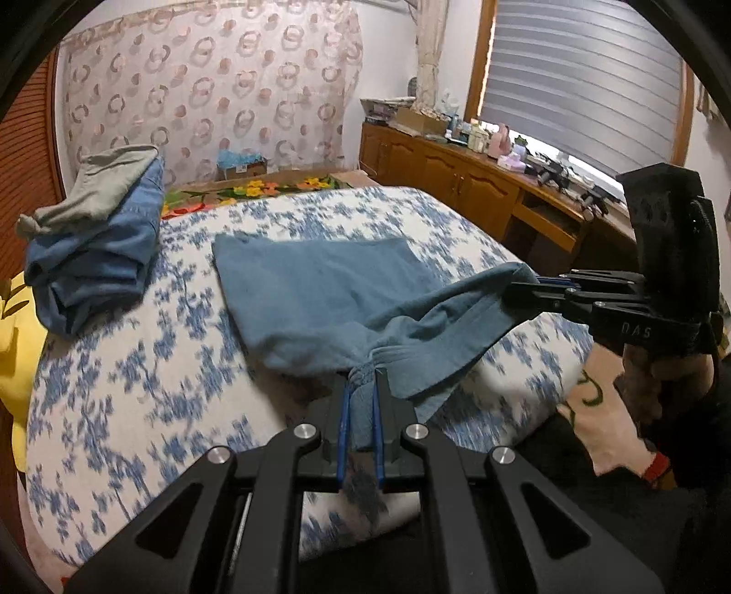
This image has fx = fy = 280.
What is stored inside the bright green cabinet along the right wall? The cabinet along the right wall is brown wood rather than bright green, and its contents are not visible.
Please report the distance between the lens and the blue-and-white floral bed cover at pixel (137,379). Approximately 0.174 m.
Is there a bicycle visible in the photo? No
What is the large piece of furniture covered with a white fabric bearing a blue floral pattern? Bed
How far is it from the blue-and-white floral bed cover at pixel (137,379) over to pixel (422,231)? About 0.411 m, straight-line.
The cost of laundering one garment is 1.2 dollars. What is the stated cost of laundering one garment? The stated cost of laundering one garment is 1.2 dollars.
